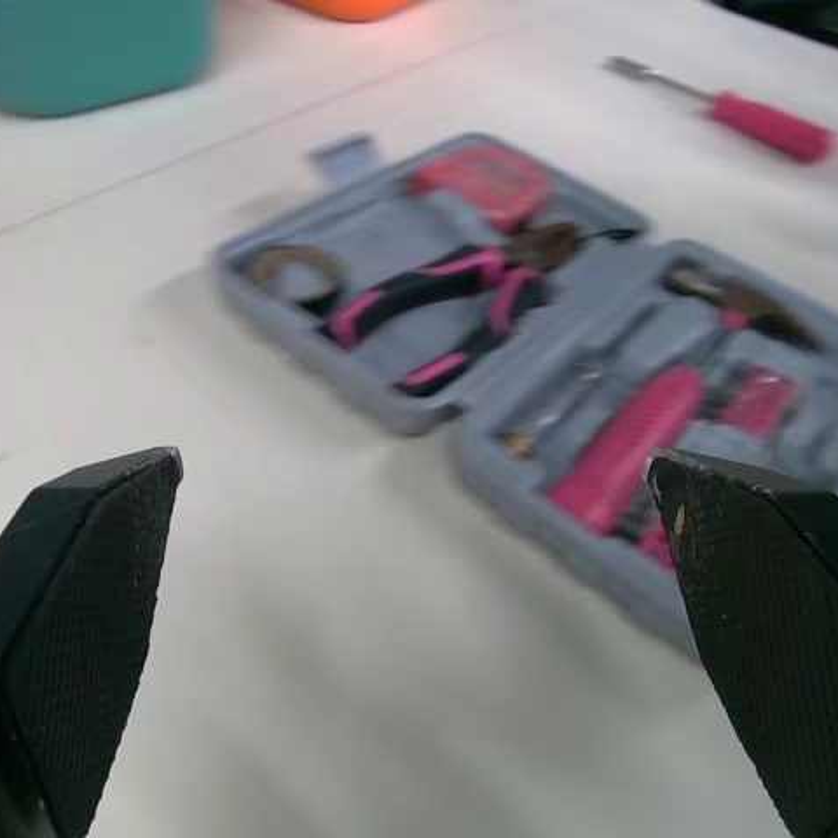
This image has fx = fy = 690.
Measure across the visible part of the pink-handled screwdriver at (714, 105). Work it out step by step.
Real size ~ 18.0 cm
Opposite edges: (605, 63), (832, 152)
Size in the image = sqrt((832 - 605)**2 + (152 - 63)**2) = 244 px
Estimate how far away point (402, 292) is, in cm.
28.9
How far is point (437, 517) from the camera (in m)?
0.234
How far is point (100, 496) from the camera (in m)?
0.074
